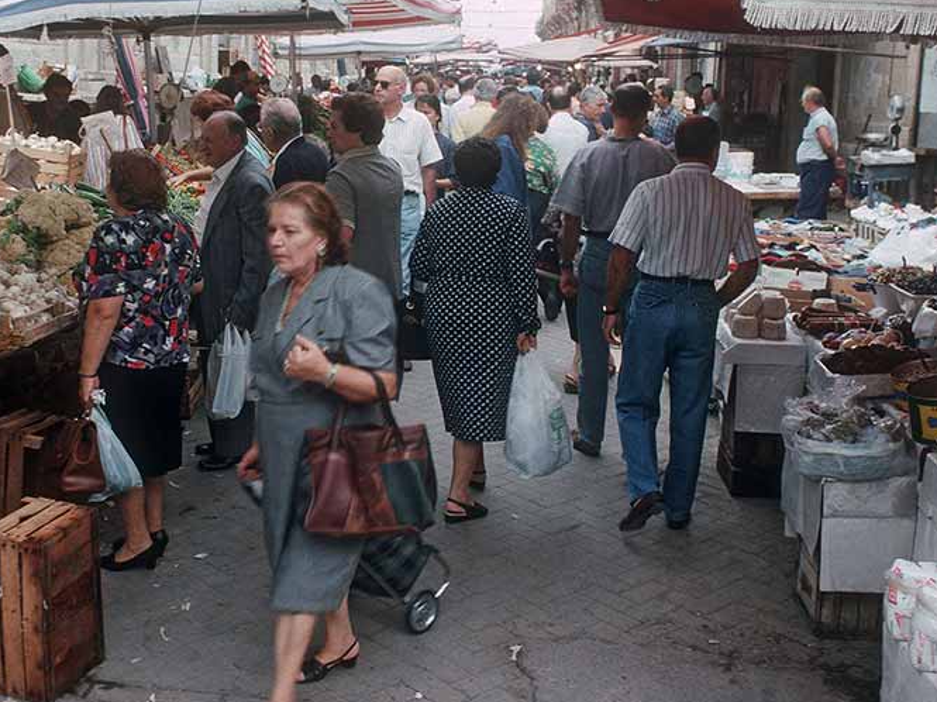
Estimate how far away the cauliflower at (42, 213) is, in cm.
590.2
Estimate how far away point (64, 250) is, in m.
5.885
